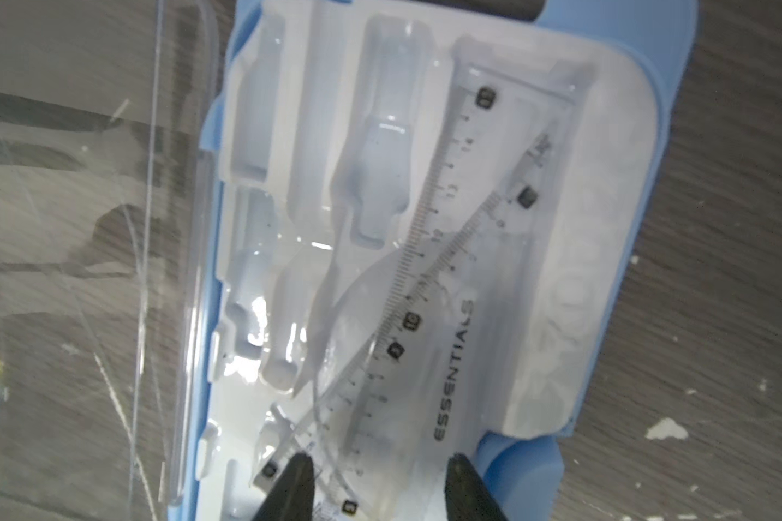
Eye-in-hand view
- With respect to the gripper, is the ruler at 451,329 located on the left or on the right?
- That's right.
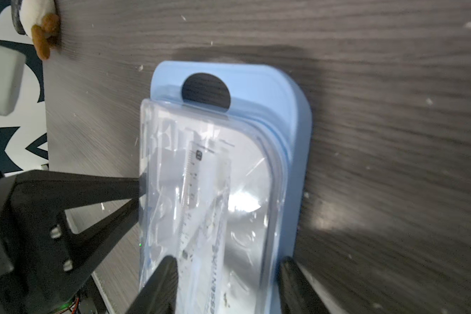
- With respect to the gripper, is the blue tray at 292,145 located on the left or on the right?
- That's right.
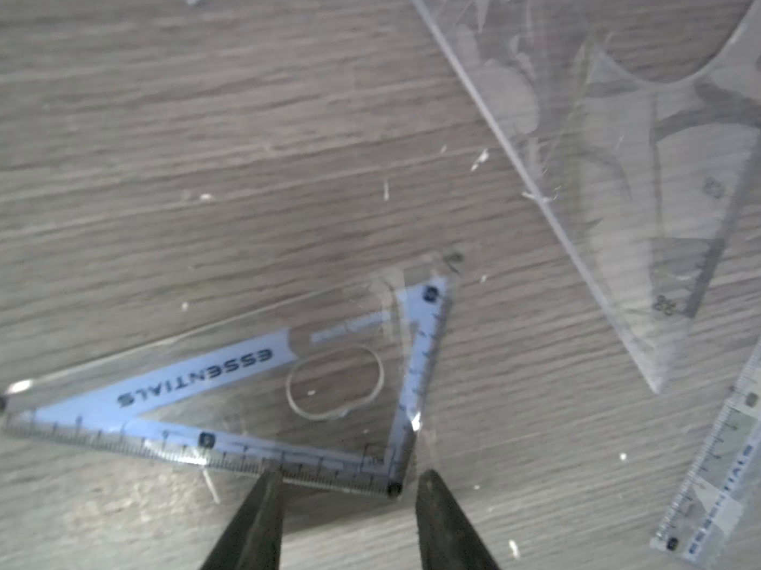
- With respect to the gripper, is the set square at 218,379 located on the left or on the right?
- That's left.
